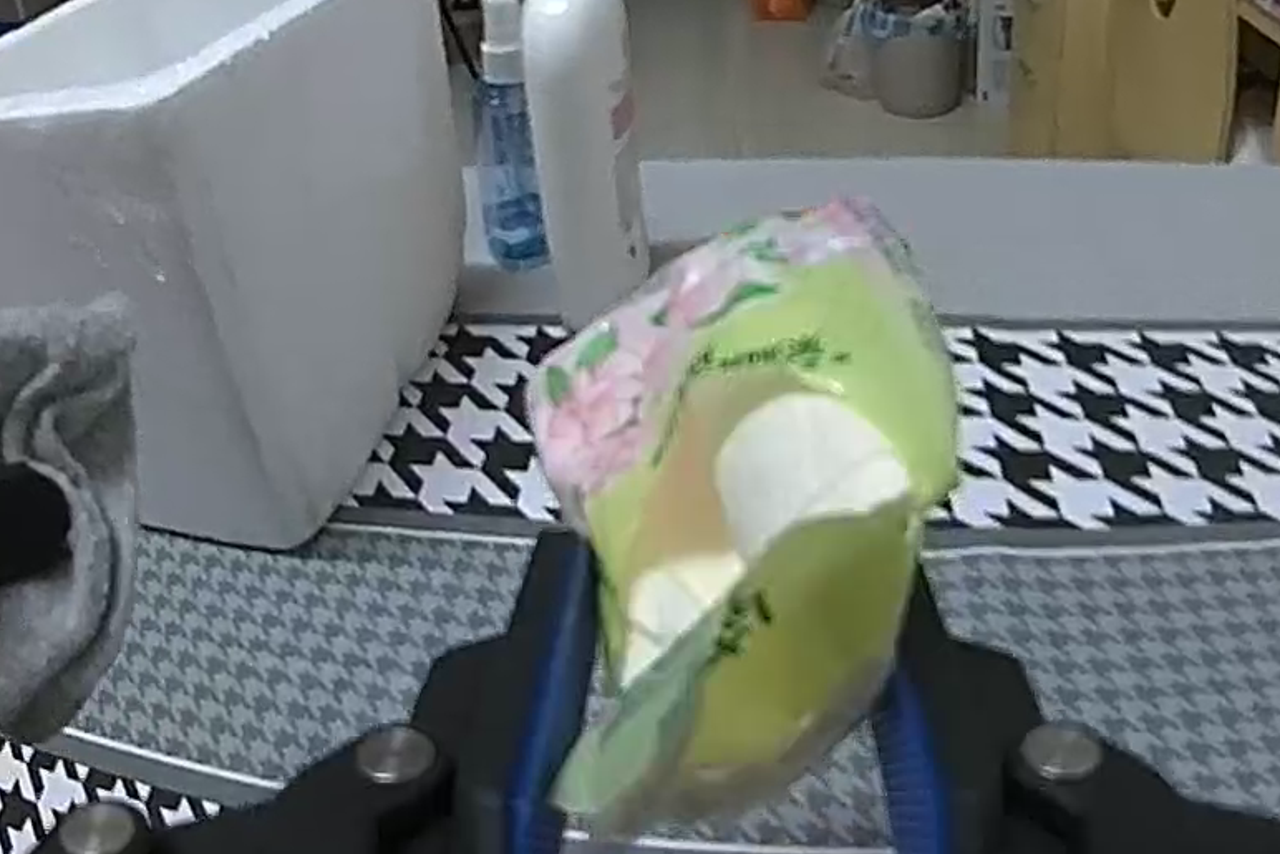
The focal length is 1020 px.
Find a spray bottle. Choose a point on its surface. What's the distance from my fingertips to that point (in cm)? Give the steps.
Where the fingertips would meet: at (732, 580), depth ≈ 12.9 cm
Spray bottle: at (569, 20), depth ≈ 35.5 cm
Ahead = object depth − fingertip depth = 35.5 − 12.9 = 22.6 cm
Right of the fingertips ≈ -5.7 cm
Down from the fingertips ≈ -13.7 cm
Straight-line distance = √(ahead² + right² + down²) = √(22.6² + (-5.7)² + (-13.7)²) = 27.0 cm
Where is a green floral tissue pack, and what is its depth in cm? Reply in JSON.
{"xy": [753, 440], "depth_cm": 10.1}
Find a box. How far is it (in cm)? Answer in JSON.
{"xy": [227, 148], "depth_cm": 25.8}
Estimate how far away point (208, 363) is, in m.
0.267
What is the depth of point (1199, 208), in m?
0.489
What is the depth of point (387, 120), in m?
0.352
